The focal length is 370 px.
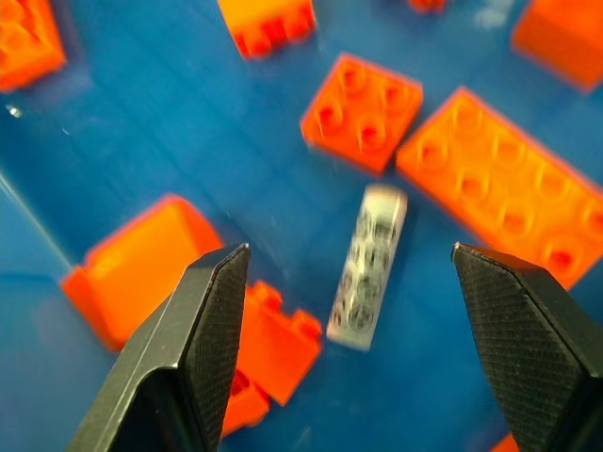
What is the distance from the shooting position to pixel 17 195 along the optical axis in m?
0.146

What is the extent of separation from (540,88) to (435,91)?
0.036 m

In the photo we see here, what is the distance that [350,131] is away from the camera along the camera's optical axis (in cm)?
12.6

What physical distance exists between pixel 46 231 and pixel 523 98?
183 mm

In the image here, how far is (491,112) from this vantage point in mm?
117

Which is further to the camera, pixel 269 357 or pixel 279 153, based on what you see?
pixel 279 153

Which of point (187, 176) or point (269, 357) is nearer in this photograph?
point (269, 357)

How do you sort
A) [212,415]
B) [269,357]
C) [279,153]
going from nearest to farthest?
[212,415]
[269,357]
[279,153]

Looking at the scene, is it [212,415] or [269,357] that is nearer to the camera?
[212,415]

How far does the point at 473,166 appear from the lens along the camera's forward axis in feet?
0.374

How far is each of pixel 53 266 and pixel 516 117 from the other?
0.172 metres

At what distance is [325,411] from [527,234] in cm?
8.1

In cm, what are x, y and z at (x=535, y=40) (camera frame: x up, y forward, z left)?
(6.6, 13.0, -8.5)

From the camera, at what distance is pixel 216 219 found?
0.452ft

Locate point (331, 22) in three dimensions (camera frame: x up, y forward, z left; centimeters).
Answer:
(8.2, 14.8, -1.4)

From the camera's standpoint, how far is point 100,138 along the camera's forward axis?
0.153 metres

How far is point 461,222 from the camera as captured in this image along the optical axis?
118mm

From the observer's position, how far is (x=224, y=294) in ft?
0.258

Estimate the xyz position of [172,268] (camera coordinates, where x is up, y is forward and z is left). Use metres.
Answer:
(-0.012, 0.105, 0.035)

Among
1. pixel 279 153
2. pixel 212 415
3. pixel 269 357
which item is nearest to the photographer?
pixel 212 415

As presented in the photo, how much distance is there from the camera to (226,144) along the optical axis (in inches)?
5.69

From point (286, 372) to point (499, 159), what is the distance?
90 millimetres

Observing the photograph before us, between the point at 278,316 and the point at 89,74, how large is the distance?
0.136m
